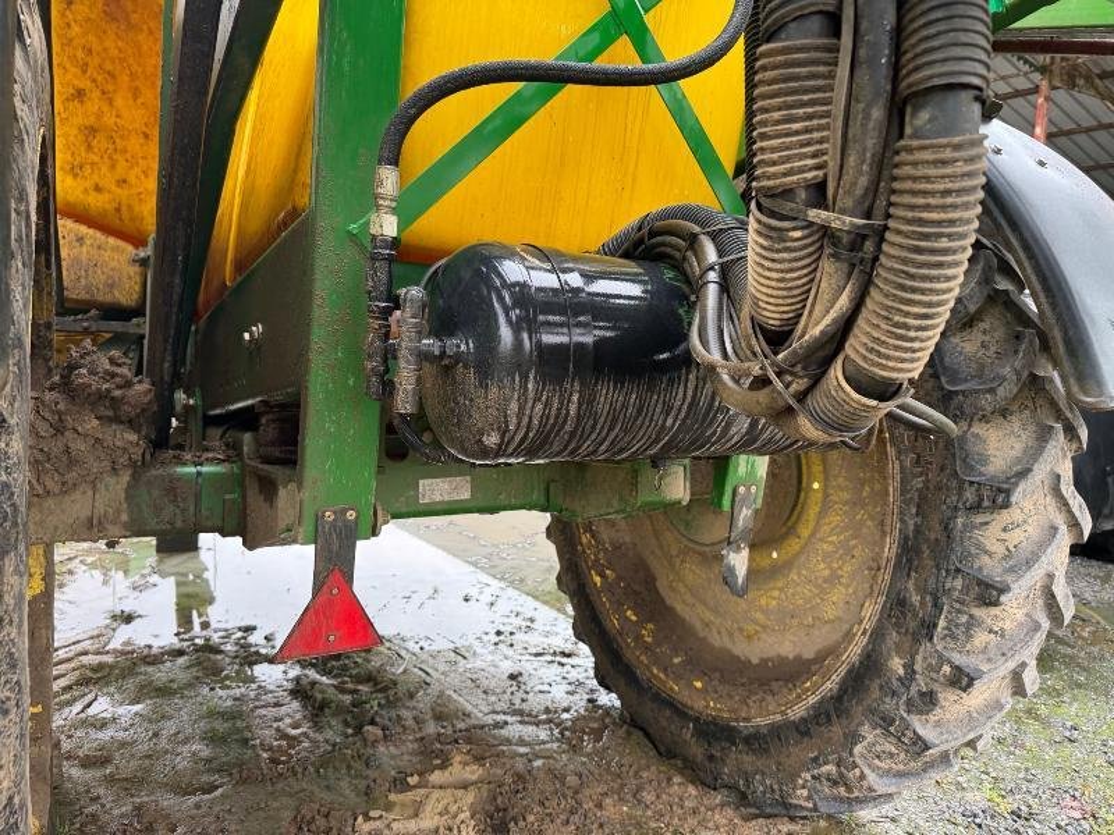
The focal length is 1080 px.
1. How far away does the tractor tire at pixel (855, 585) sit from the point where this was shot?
approx. 7.3 feet
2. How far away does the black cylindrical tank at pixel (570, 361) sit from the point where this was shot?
approx. 5.4 feet
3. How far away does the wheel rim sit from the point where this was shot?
approx. 7.9 feet
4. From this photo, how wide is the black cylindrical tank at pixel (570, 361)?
approx. 1.1 feet
